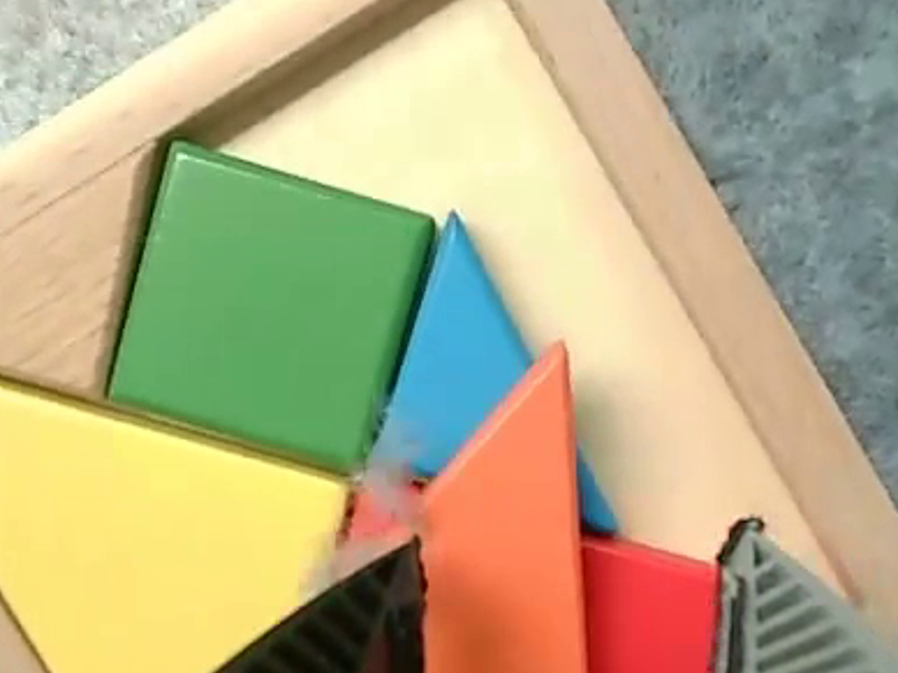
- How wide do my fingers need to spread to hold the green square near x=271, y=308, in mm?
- Just about 36 millimetres.
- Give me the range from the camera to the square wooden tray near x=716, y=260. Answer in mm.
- Around 137 millimetres.
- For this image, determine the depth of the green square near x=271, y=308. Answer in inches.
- Close to 5.4 inches.
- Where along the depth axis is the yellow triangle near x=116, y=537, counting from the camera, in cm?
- That's 14.1 centimetres.
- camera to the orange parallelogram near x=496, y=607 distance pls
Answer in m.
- That's 0.133 metres.
